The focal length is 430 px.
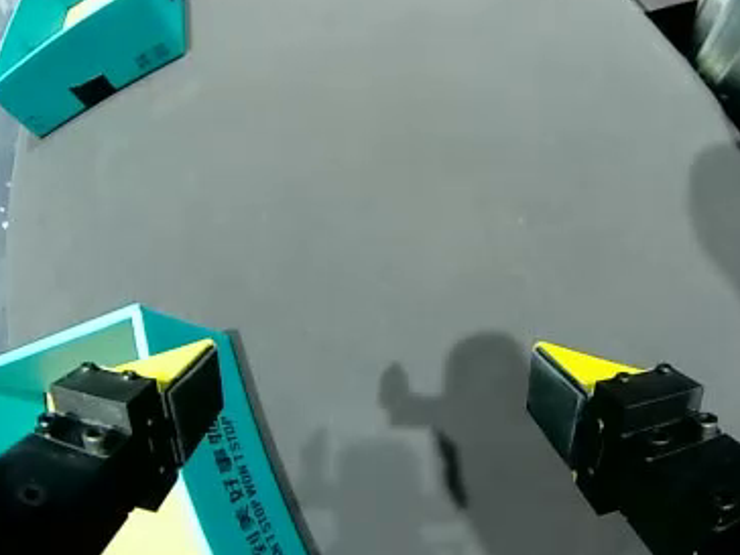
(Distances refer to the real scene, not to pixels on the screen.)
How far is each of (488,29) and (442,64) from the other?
83 millimetres

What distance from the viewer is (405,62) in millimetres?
444

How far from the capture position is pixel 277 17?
496 mm

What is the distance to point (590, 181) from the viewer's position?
14.86 inches

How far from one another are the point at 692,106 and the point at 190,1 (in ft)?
2.440

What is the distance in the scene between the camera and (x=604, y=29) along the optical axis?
0.415 meters

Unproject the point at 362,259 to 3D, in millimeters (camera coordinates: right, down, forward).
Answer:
(-7, -17, 397)

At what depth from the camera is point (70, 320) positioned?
1.413ft

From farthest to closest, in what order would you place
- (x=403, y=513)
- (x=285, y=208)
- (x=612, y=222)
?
1. (x=285, y=208)
2. (x=612, y=222)
3. (x=403, y=513)

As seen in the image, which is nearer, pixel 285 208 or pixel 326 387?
pixel 326 387

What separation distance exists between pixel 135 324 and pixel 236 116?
0.296 meters

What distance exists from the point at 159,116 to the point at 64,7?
1.666 feet

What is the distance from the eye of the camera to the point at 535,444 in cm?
33.3

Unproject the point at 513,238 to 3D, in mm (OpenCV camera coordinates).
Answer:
(131, -33, 378)

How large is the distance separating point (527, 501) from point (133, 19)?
68.3 centimetres

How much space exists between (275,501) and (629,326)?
0.347m

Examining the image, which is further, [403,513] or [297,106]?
[297,106]

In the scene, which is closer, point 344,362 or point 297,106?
point 344,362

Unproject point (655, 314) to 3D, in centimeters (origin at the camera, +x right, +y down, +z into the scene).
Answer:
(26.2, 4.6, 33.8)

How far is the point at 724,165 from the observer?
351 millimetres

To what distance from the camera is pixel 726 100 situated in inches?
23.36

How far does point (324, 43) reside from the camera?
0.469 metres

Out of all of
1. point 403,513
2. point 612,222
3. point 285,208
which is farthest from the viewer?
point 285,208
